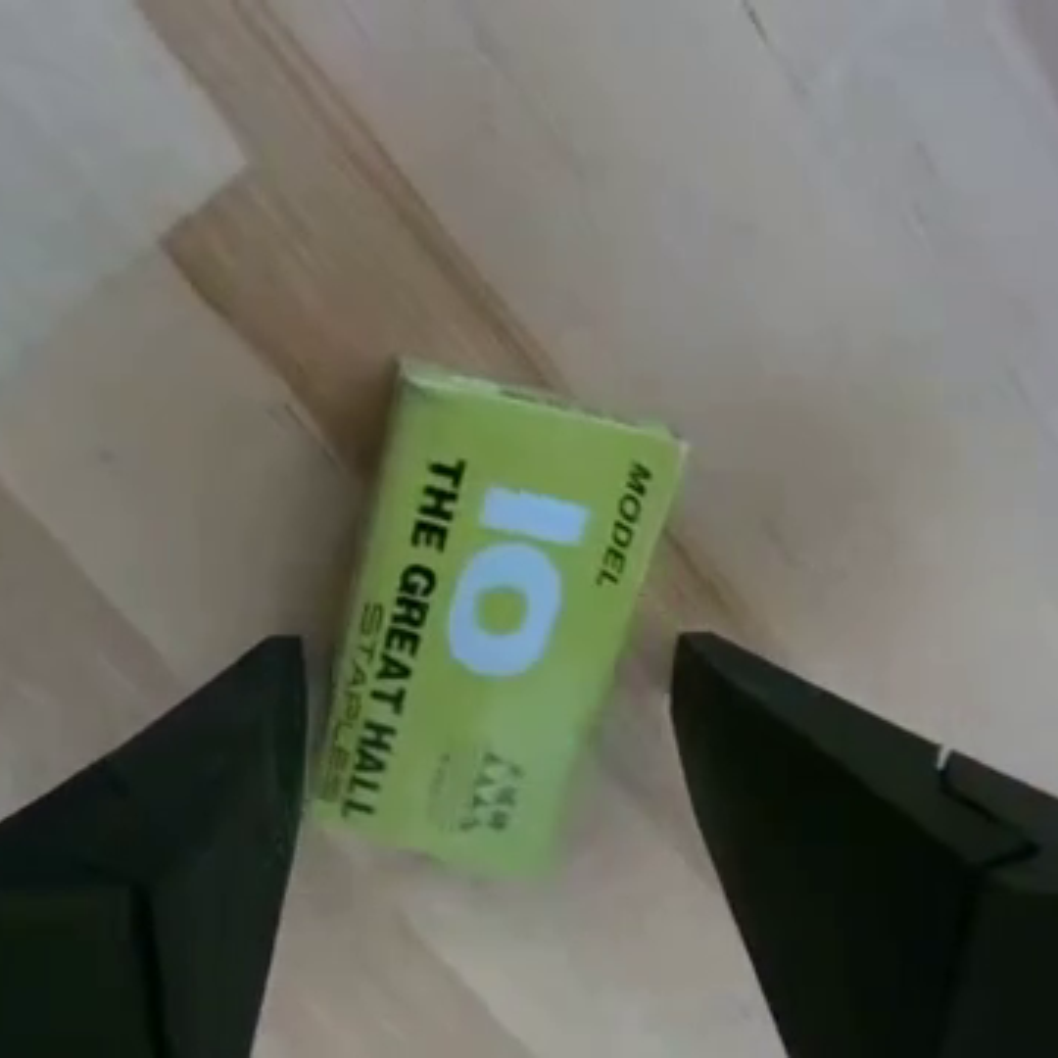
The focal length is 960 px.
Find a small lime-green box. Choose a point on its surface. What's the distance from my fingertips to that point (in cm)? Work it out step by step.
Where the fingertips would meet: pixel (514, 690), depth ~ 10.9 cm
Small lime-green box: pixel (527, 483), depth ~ 9.3 cm
Forward = object depth - fingertip depth = 9.3 - 10.9 = -1.6 cm
Right of the fingertips ~ 0.0 cm
Down from the fingertips ~ -2.3 cm
Total distance = sqrt(forward**2 + right**2 + down**2) = sqrt((-1.6)**2 + 0.0**2 + (-2.3)**2) = 2.8 cm
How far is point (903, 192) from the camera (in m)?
0.094
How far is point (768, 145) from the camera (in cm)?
9.3
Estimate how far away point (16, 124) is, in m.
0.092
